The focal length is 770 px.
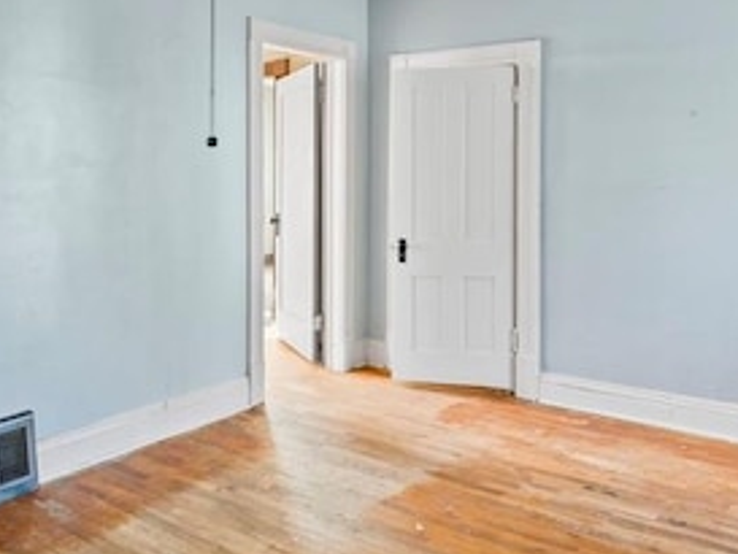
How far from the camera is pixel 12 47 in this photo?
295 centimetres

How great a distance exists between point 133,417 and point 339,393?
1563 mm

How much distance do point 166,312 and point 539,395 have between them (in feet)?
7.79

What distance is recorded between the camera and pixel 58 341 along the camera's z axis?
336cm

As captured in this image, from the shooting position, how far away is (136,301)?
148 inches

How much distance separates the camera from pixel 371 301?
570 cm

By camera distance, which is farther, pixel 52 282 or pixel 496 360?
pixel 496 360

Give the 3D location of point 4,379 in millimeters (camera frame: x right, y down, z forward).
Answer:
(-1551, 441, 3136)

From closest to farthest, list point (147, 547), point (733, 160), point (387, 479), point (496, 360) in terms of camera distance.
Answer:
point (147, 547), point (387, 479), point (733, 160), point (496, 360)

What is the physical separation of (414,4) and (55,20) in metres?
2.76

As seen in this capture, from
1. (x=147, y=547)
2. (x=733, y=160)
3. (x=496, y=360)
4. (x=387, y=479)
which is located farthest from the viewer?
(x=496, y=360)

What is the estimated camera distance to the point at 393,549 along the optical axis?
305 cm

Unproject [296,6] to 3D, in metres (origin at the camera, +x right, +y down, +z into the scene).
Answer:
(-0.46, -1.71, 4.65)

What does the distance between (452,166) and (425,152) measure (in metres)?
0.20

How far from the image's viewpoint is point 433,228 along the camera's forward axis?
5.19m

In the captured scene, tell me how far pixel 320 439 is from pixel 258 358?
689 millimetres

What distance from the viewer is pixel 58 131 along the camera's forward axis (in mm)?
3214

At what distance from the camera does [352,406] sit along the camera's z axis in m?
4.77

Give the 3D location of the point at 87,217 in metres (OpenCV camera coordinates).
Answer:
(-1.32, -0.27, 3.42)

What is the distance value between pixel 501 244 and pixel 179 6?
249 cm

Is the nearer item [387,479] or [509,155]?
[387,479]

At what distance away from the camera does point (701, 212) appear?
4.48 m

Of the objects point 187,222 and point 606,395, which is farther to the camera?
point 606,395
